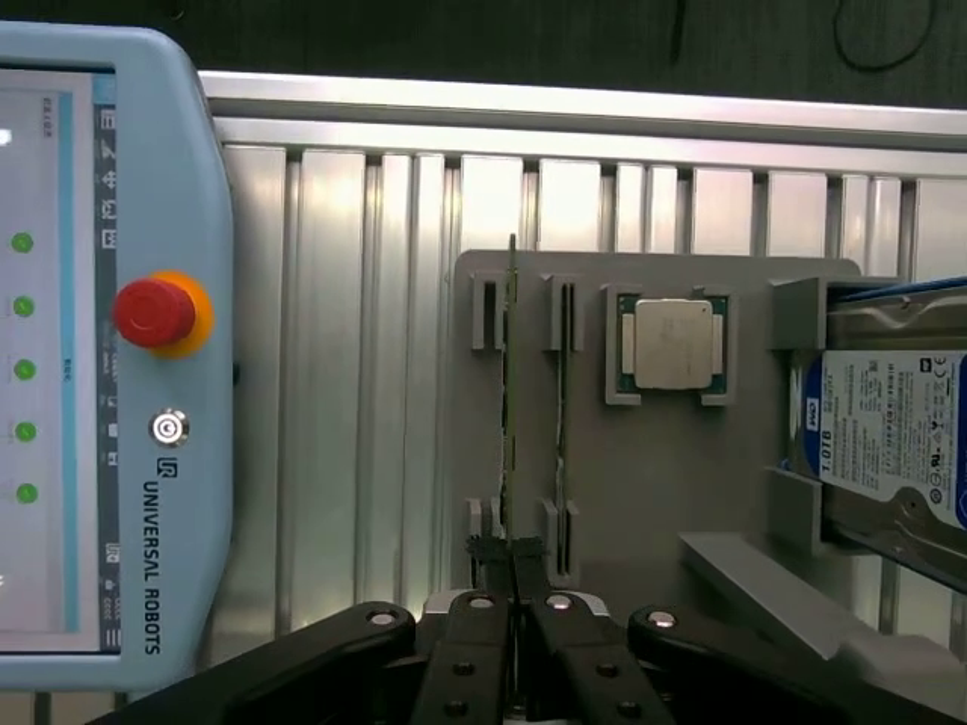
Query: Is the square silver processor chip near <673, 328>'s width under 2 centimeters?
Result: nope
